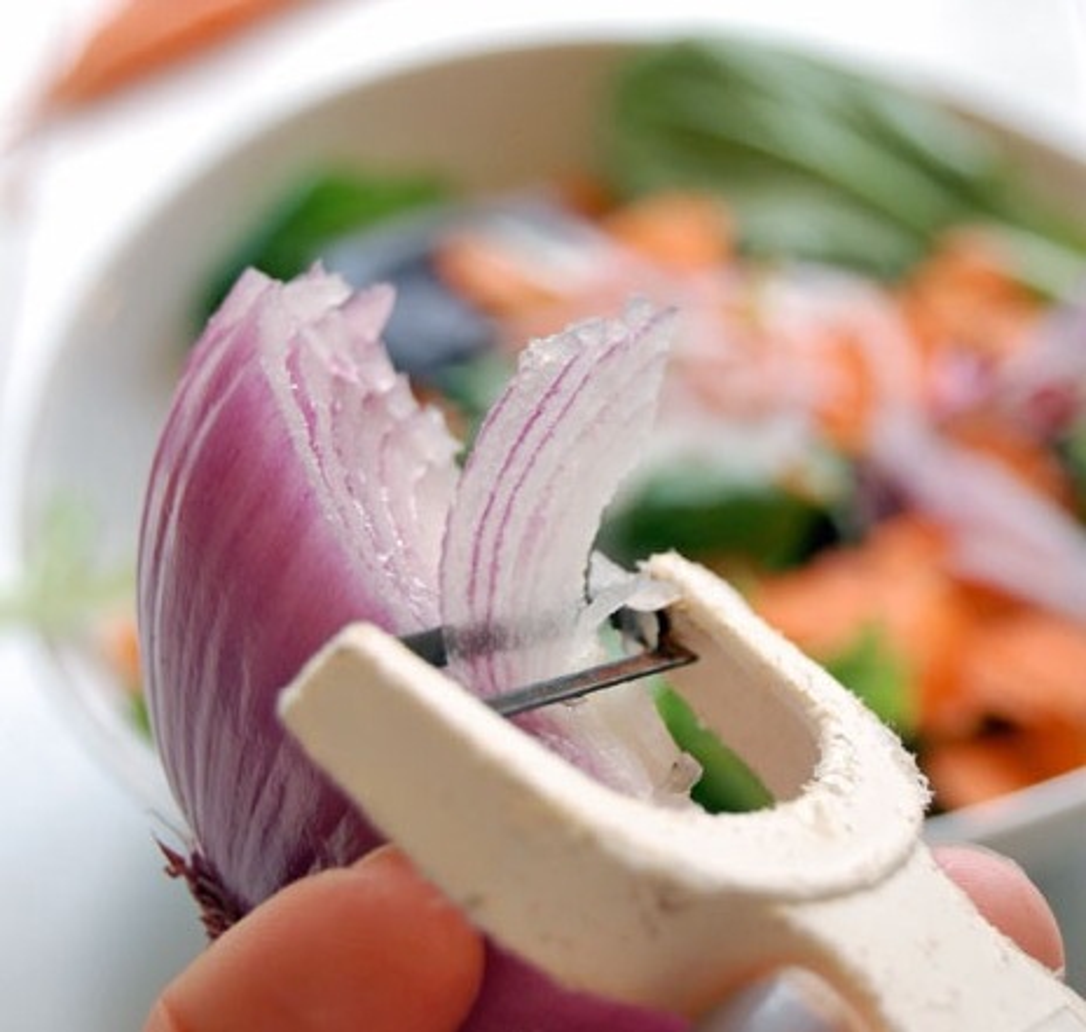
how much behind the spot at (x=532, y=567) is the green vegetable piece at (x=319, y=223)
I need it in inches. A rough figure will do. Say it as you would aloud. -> Eleven inches.
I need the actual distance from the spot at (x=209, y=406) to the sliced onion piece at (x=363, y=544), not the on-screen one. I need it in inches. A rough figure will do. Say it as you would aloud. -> One inch.
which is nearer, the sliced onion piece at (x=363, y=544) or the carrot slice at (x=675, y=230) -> The sliced onion piece.
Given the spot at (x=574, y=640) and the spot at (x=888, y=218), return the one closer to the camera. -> The spot at (x=574, y=640).
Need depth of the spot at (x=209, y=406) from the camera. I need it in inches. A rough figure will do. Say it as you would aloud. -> Thirteen inches.
